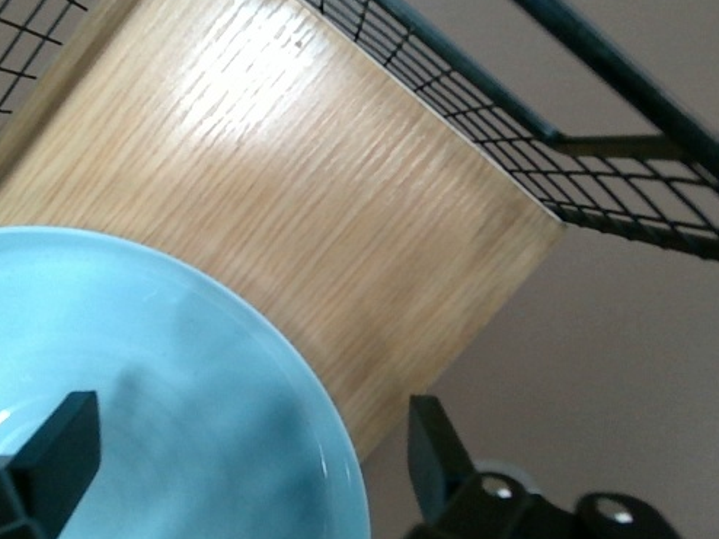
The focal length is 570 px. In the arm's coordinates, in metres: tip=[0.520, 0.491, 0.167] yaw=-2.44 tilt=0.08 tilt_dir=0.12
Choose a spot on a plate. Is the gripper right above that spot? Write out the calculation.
Plate: at (45, 395)
Spot straight below the gripper: (259, 412)
Offset right in the image ~ -0.065 m
Offset up in the image ~ 0.004 m
Image right, in the arm's axes = (cos(yaw), sin(yaw)) = (cos(-2.44), sin(-2.44)) = (-0.764, -0.645)
Image up, in the arm's axes = (-sin(yaw), cos(yaw)) = (0.645, -0.764)
Move = offset right * image right + offset up * image up = -0.065 * (-0.764, -0.645) + 0.004 * (0.645, -0.764) = (0.052, 0.039) m
Goal = tip + move = (0.520, 0.491) + (0.052, 0.039) = (0.572, 0.530) m
Length of the move = sqrt(0.052**2 + 0.039**2) = 0.065 m
Lined up (within 0.02 m)? 0.065 >= 0.02, so no
